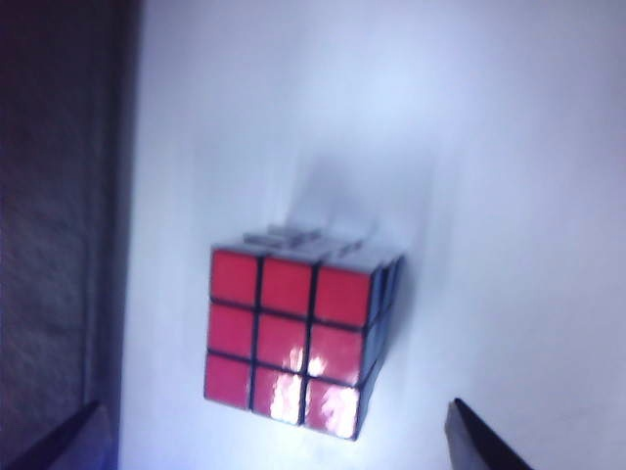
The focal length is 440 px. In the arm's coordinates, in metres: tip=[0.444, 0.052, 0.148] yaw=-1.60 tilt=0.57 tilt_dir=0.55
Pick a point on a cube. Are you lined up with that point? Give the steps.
Cube: at (303, 298)
Spot straight below the gripper: (342, 340)
Error right in the image: about -0.013 m
Error up in the image: about 0.013 m
Image right, in the arm's axes = (cos(yaw), sin(yaw)) = (cos(-1.60), sin(-1.60)) = (-0.029, -1.000)
Image up, in the arm's axes = (-sin(yaw), cos(yaw)) = (1.000, -0.029)
Move = error right * image right + error up * image up = -0.013 * (-0.029, -1.000) + 0.013 * (1.000, -0.029) = (0.013, 0.013) m
Target = tip + move = (0.444, 0.052) + (0.013, 0.013) = (0.457, 0.065) m
Distance to move = sqrt(0.013^2 + 0.013^2) = 0.018 m
Lined up (within 0.02 m)? 0.018 < 0.02, so yes
